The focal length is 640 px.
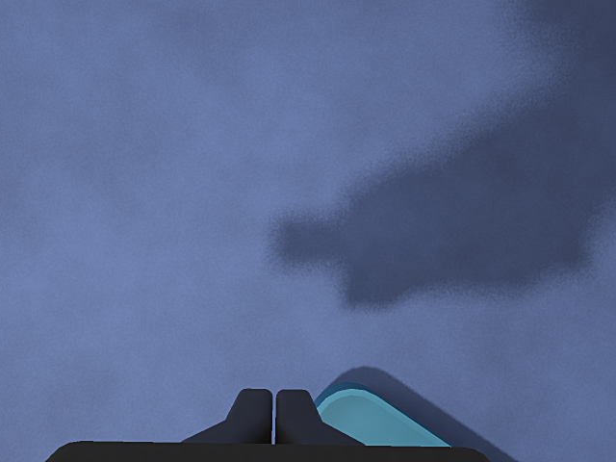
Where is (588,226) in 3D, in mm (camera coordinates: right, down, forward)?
(106, -2, 244)

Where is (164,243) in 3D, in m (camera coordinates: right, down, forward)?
(-0.054, 0.005, 0.237)

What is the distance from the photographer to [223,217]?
0.784 ft

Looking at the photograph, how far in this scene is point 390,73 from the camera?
0.246 metres

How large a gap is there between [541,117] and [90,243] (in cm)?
17.8

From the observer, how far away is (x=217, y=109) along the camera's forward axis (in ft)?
0.796

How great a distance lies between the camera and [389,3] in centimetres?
24.9

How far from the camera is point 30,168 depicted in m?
0.238

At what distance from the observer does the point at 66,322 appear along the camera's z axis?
23.3 cm

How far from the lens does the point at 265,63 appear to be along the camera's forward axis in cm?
24.5

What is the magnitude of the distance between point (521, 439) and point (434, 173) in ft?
0.339

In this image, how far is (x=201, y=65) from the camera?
0.800ft

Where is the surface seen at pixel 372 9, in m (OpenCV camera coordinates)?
(0.025, -0.086, 0.248)

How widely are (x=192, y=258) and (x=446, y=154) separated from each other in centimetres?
10.4

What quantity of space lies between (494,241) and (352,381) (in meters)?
0.075

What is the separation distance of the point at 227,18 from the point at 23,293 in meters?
0.129

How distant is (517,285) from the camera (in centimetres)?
24.1
